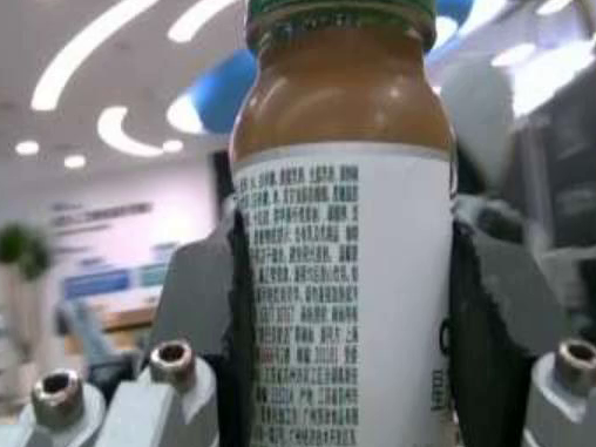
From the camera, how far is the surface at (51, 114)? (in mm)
5447
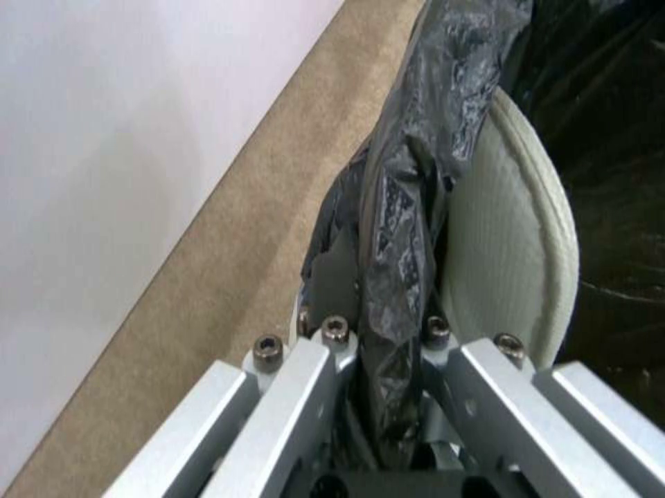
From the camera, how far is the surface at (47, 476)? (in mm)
406
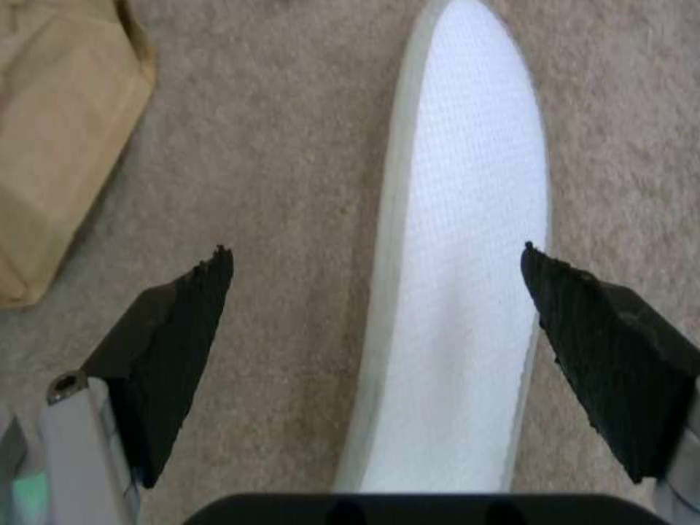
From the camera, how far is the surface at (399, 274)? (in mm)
149
